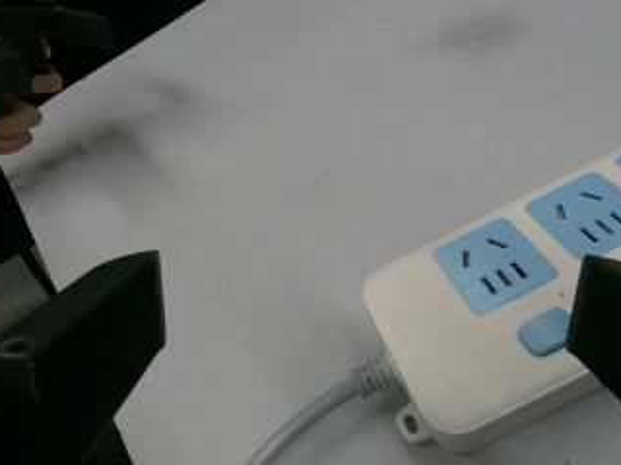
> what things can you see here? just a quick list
a power strip, its cord, a table, black gripper fingers and part of a hand
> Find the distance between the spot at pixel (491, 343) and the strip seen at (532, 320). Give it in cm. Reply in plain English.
I get 1.6 cm.
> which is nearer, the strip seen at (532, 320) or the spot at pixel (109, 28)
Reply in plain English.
The strip seen at (532, 320) sits closer.
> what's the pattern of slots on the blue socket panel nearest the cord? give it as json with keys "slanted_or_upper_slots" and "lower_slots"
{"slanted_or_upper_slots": 2, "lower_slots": 3}
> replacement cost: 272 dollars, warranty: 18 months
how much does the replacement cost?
272 dollars
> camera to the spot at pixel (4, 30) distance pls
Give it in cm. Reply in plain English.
Looks like 31.5 cm.
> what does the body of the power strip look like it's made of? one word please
plastic
